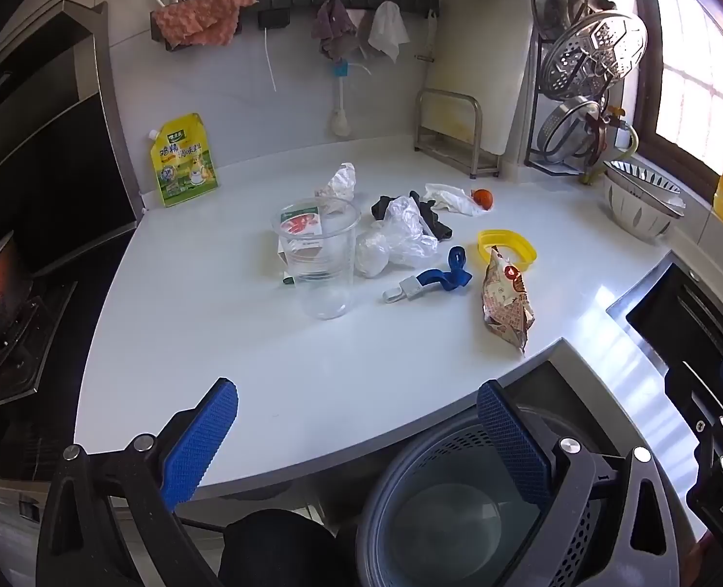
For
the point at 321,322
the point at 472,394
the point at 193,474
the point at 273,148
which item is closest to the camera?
the point at 193,474

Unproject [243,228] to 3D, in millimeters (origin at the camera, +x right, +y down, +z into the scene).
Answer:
(-173, -96, 406)

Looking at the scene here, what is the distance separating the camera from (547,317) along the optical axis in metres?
0.26

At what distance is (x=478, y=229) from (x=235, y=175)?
49.5 centimetres

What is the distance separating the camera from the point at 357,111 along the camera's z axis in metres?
0.58

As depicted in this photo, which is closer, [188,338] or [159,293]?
[188,338]

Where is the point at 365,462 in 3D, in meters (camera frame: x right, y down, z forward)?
(0.004, 0.155, 0.241)

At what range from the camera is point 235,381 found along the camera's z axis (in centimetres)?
22.0

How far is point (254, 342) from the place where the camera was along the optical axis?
0.823ft

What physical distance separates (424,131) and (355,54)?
263mm

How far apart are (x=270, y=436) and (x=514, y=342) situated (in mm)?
212

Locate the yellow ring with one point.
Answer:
(506, 250)

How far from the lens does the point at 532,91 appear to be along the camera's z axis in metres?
0.41

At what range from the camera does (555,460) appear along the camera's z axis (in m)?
0.06

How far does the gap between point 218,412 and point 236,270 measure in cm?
27.0

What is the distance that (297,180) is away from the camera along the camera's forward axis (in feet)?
1.77

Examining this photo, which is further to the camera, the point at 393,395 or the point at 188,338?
the point at 188,338

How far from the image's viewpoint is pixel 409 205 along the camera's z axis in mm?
294
